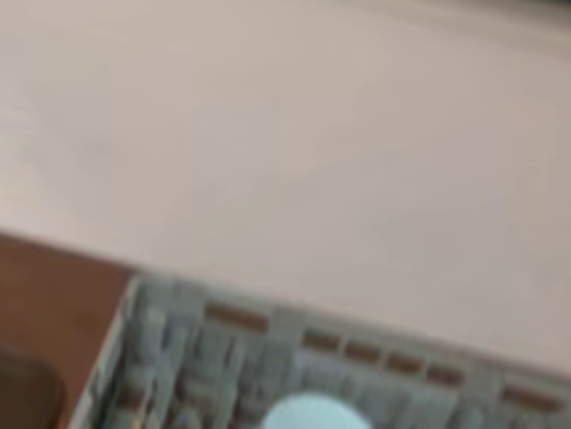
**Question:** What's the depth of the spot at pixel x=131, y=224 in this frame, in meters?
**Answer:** around 0.865 meters

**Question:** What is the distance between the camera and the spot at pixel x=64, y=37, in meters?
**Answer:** around 0.752 meters

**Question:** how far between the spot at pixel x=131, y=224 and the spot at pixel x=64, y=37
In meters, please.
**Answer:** around 0.218 meters

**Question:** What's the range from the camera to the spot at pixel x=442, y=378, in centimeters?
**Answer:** around 75.8 centimeters

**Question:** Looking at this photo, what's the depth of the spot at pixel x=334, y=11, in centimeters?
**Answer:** around 73.0 centimeters

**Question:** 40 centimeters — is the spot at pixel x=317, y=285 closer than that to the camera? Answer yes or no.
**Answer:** no

